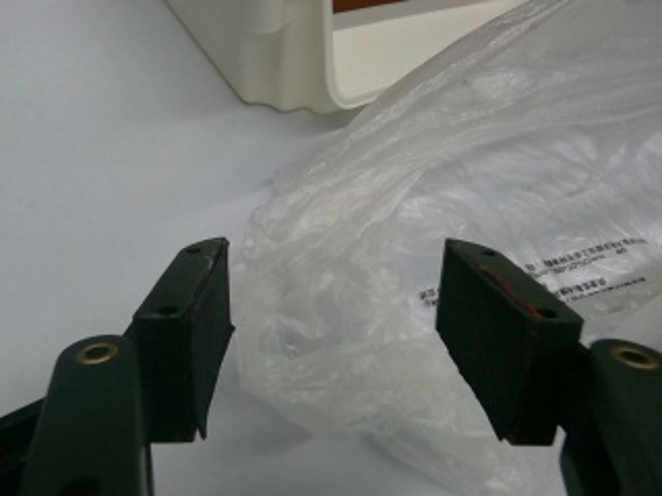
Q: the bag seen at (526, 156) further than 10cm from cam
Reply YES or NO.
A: YES
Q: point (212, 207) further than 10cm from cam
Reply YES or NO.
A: YES
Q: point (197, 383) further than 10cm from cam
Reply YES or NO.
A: NO
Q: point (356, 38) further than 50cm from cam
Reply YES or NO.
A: NO
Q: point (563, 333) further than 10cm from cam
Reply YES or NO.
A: NO
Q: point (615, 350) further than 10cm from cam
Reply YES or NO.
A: NO
